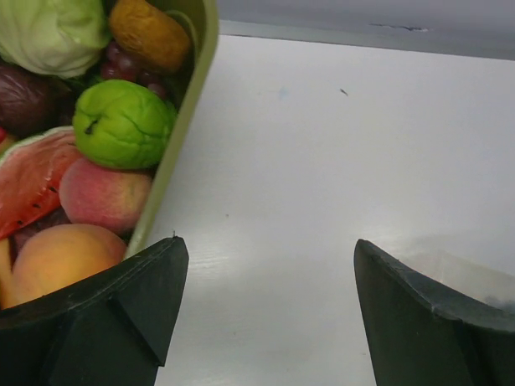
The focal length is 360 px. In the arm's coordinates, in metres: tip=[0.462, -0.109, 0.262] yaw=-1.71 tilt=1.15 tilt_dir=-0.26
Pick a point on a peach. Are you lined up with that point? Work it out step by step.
Peach: pixel (69, 251)
Spot straight below the gripper: (213, 275)
Offset right in the image ≈ -0.106 m
Offset up in the image ≈ 0.006 m
Image right, in the arm's axes = (cos(yaw), sin(yaw)) = (cos(-1.71), sin(-1.71)) = (-0.139, -0.990)
Image up, in the arm's axes = (-sin(yaw), cos(yaw)) = (0.990, -0.139)
Move = offset right × image right + offset up × image up = -0.106 × (-0.139, -0.990) + 0.006 × (0.990, -0.139) = (0.021, 0.104) m
New position = tip + move = (0.462, -0.109) + (0.021, 0.104) = (0.483, -0.005) m
Length of the move = √(0.021² + 0.104²) = 0.106 m
Lined up (within 0.02 m)? 0.106 ≥ 0.02, so no
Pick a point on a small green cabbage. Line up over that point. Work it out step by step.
Small green cabbage: pixel (49, 33)
Spot straight below the gripper: (213, 275)
Offset right in the image ≈ -0.140 m
Offset up in the image ≈ 0.164 m
Image right, in the arm's axes = (cos(yaw), sin(yaw)) = (cos(-1.71), sin(-1.71)) = (-0.139, -0.990)
Image up, in the arm's axes = (-sin(yaw), cos(yaw)) = (0.990, -0.139)
Move = offset right × image right + offset up × image up = -0.140 × (-0.139, -0.990) + 0.164 × (0.990, -0.139) = (0.182, 0.116) m
New position = tip + move = (0.462, -0.109) + (0.182, 0.116) = (0.644, 0.007) m
Length of the move = √(0.182² + 0.116²) = 0.216 m
Lined up already (within 0.02 m)? 0.216 ≥ 0.02, so no
